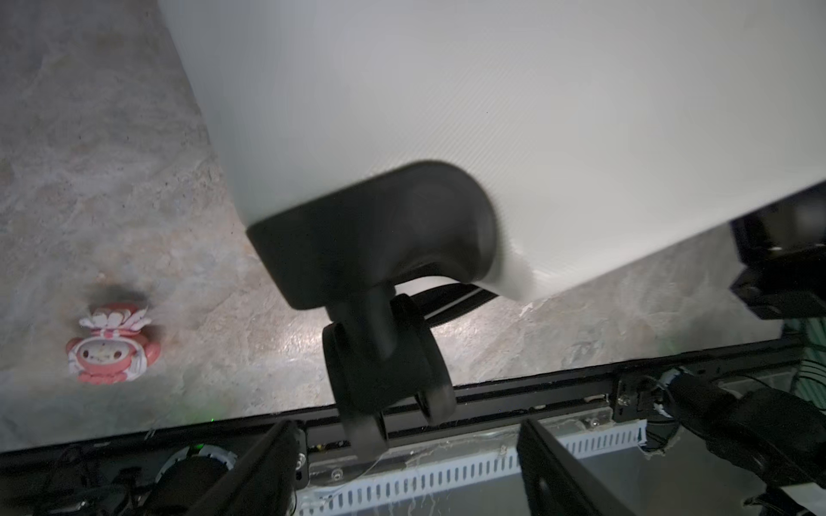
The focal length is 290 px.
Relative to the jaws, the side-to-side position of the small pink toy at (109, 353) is 9.2 inches left.
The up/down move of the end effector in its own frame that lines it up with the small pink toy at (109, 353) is 2.9 inches down.
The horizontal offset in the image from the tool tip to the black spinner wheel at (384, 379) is 0.3 inches left.
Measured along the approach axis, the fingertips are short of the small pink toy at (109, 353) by 4.3 inches.
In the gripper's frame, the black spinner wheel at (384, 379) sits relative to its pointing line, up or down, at 0.2 inches up.
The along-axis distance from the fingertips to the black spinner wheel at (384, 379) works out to 0.5 inches.
